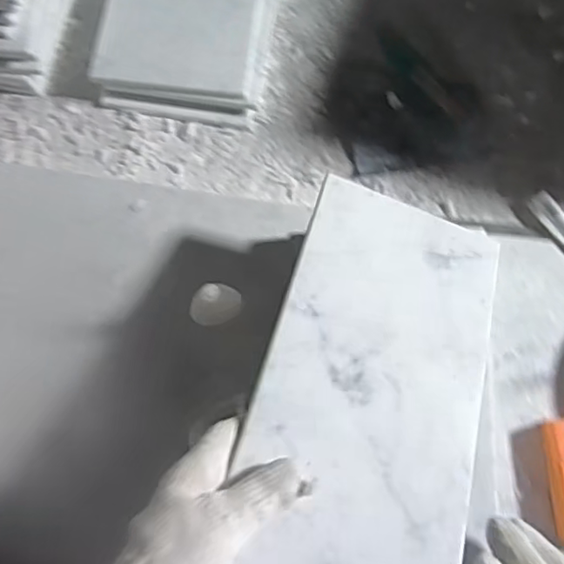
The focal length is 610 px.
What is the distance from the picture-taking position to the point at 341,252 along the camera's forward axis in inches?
17.44

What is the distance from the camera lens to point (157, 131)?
601mm

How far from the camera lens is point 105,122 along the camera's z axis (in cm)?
60.1

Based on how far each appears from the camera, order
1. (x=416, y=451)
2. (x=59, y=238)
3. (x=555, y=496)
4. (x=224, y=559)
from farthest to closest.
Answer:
(x=59, y=238) > (x=555, y=496) > (x=416, y=451) > (x=224, y=559)

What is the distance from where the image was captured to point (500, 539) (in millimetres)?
408

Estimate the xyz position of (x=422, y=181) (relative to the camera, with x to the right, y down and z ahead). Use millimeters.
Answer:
(140, -100, 590)

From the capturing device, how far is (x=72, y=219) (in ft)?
1.863

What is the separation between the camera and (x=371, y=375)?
41.7 centimetres

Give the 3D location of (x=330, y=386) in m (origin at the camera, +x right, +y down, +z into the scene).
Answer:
(0.032, 0.067, 0.407)

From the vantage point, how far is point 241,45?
0.587 m

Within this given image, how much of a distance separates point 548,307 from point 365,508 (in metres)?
0.286

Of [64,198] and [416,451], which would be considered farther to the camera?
[64,198]

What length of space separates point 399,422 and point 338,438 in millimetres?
45

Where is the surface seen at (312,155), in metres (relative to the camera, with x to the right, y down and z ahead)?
(0.031, -0.129, 0.601)

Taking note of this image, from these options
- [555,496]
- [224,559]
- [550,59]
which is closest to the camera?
[224,559]

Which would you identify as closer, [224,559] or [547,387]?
[224,559]

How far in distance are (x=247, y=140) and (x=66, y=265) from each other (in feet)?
0.689

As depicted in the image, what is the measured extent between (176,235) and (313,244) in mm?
172

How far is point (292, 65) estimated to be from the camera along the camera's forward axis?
2.041 ft

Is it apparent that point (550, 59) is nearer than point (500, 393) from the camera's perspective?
No

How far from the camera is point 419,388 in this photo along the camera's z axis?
420 mm

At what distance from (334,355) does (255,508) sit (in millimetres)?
114

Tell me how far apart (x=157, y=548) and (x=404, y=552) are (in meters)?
0.149
